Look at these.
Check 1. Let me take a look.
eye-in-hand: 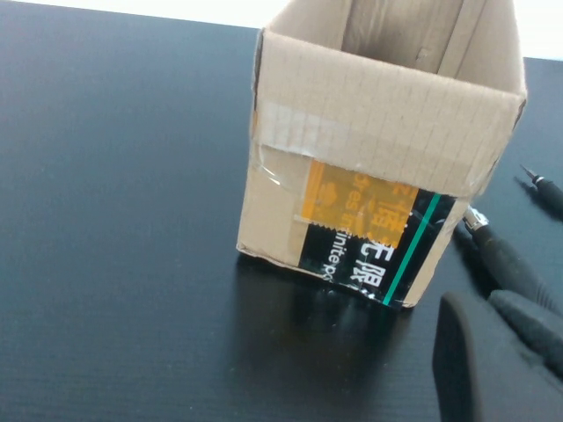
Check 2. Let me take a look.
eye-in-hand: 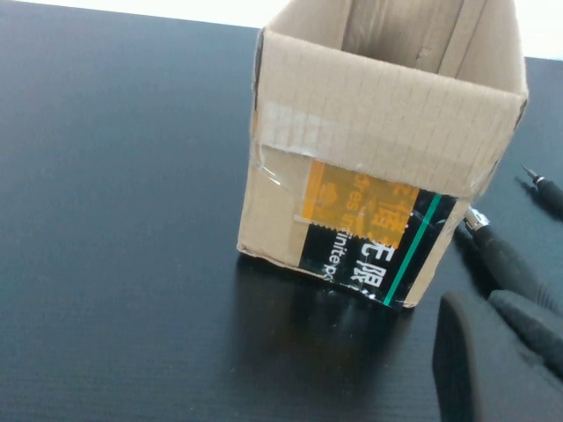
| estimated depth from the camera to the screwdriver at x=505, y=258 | 0.305 m |
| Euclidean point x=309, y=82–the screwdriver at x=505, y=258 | 0.164 m |
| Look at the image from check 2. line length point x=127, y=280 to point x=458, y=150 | 0.174 m |
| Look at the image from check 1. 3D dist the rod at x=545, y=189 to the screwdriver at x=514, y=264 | 0.109 m |
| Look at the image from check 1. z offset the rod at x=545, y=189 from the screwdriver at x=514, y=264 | 0.080 m |
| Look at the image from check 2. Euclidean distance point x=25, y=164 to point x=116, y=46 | 0.183 m |
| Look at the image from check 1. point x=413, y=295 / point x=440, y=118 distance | 0.105 m |
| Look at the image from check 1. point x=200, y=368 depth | 0.246 m |
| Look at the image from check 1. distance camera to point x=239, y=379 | 0.244 m |
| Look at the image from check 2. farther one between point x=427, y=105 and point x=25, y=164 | Point x=25, y=164 |
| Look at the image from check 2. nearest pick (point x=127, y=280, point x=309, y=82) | Point x=309, y=82 |
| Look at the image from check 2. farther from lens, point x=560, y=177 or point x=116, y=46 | Point x=116, y=46 |
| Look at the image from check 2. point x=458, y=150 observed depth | 0.218 m |
